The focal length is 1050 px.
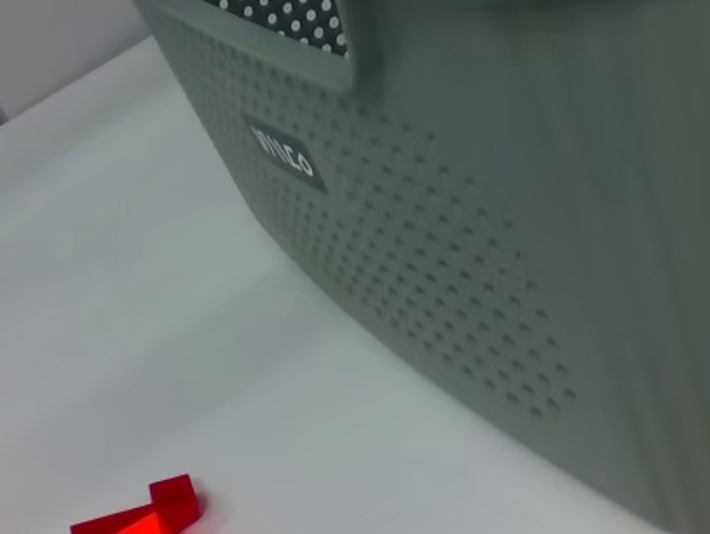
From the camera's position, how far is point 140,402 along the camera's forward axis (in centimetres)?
46.0

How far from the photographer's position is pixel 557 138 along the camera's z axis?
8.40 inches

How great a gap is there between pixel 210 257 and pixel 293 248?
0.267ft

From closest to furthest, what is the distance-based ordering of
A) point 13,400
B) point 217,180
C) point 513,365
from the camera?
point 513,365, point 13,400, point 217,180

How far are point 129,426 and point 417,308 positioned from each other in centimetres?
17.0

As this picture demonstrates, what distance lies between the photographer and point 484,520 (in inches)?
13.72

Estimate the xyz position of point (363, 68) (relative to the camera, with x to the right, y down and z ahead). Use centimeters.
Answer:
(0.2, -4.7, 24.8)

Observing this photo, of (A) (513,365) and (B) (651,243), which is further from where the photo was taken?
(A) (513,365)

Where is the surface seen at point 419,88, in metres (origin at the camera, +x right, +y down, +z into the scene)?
(0.015, -0.041, 0.240)

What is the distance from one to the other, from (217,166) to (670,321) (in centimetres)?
38.9

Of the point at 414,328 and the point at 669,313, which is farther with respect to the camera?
the point at 414,328

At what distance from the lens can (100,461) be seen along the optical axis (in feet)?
1.445

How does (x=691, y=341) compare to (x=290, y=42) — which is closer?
(x=691, y=341)

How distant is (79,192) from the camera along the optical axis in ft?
2.071

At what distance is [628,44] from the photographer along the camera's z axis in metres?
0.190

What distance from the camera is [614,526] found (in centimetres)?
33.0

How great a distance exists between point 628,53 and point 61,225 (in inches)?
18.50

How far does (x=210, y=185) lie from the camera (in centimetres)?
57.8

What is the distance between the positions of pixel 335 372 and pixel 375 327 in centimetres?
3.3

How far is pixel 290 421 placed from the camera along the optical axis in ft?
1.365

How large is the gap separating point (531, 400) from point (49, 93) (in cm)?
56.4

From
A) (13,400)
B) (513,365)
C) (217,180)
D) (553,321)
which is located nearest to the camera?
(553,321)

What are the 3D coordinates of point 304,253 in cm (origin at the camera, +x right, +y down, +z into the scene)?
(-2.1, -0.5, 44.4)
